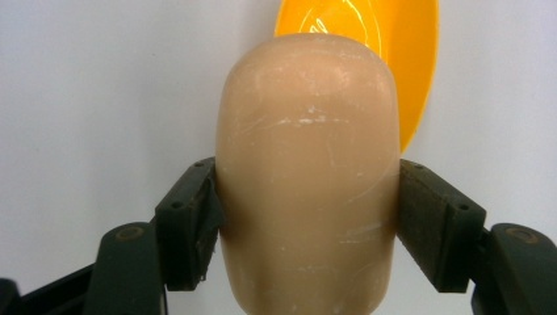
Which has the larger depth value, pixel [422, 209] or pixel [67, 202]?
pixel [67, 202]

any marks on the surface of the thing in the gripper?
Yes, it has pale scratches and scuffs on it.

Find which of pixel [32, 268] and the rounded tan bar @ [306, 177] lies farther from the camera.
pixel [32, 268]

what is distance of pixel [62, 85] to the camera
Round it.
17 centimetres

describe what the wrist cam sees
A black two-jaw gripper holds a rounded tan object above a pale surface, with a shiny yellow-orange dish-like item partly hidden behind it.

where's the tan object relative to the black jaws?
between the two jaws

